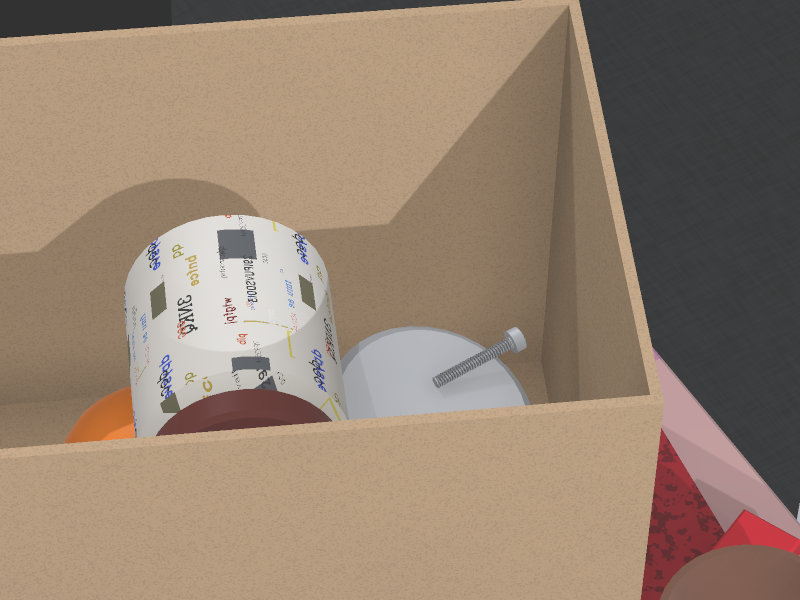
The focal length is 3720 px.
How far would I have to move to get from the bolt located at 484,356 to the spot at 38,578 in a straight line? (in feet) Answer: 0.7 ft
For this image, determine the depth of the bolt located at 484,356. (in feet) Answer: 4.8 ft
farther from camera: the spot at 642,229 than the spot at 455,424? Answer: yes
